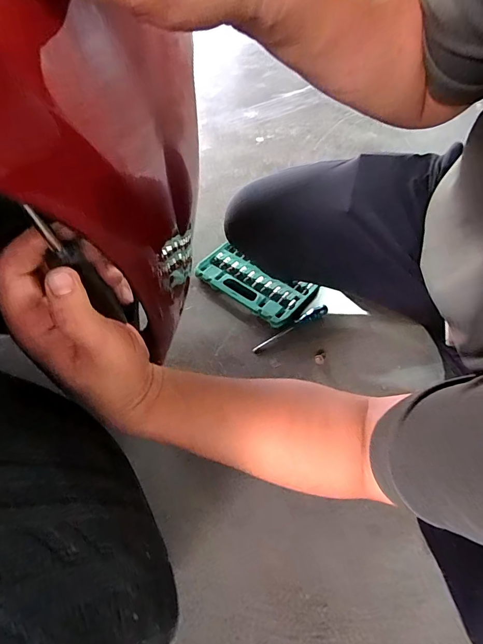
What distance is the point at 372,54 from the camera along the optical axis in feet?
0.915

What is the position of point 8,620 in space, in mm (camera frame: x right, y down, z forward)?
(-81, 104, 130)

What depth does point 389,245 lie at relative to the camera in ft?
1.549

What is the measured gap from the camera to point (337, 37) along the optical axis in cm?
25.4

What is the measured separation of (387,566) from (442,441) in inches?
14.99

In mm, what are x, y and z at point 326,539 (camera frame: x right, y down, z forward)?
(123, 315, 545)

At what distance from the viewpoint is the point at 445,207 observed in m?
0.377

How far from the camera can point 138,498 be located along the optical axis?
25.5 cm

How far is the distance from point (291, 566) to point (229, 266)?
590 mm

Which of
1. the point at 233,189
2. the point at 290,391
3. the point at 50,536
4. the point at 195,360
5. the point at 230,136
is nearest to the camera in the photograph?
the point at 50,536

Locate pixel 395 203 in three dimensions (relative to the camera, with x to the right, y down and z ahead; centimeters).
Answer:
(20.4, -15.7, 49.7)

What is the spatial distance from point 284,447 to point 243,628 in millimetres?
332

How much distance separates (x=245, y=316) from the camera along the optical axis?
79.8 cm

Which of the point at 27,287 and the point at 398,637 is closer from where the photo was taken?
the point at 27,287

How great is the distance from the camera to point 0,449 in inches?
6.85

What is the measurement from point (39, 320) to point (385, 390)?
24.33 inches

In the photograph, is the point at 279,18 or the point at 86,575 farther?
the point at 279,18

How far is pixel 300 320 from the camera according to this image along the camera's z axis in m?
0.787

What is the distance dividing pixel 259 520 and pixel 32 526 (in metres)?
0.460

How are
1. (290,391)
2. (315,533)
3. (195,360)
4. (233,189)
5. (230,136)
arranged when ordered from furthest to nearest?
(230,136) → (233,189) → (195,360) → (315,533) → (290,391)

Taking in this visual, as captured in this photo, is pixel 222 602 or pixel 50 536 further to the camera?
pixel 222 602

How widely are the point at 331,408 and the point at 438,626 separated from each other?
41.3 cm

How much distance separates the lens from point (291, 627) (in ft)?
1.555
